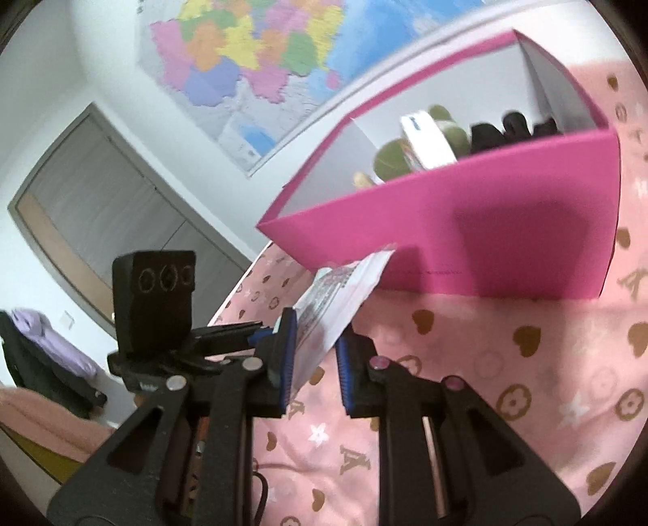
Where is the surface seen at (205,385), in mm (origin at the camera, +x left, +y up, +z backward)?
(36, -43, -69)

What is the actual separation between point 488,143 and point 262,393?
0.719ft

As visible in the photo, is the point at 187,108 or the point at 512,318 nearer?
the point at 512,318

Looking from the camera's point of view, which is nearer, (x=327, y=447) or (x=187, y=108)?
(x=327, y=447)

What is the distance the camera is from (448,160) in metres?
0.15

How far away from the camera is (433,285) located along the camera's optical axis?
16.4cm

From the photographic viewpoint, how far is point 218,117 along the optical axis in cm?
57.9

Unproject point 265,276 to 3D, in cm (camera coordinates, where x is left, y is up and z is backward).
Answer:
(8.9, -3.8, -44.2)

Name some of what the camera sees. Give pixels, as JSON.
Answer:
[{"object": "grey door", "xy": [101, 202]}, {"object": "packet", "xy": [336, 308]}]

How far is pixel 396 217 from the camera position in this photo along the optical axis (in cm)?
12.5

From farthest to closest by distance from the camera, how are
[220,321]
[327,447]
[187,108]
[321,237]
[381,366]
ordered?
[187,108] > [220,321] > [321,237] > [327,447] > [381,366]

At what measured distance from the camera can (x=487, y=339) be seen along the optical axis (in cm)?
11.8

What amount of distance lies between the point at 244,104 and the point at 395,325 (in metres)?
0.56

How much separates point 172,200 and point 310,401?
4.724 feet

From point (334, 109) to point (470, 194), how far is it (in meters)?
0.38

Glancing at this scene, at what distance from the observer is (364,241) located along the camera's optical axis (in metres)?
0.16

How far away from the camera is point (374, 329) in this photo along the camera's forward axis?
19.4 centimetres

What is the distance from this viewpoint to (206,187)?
1095 millimetres
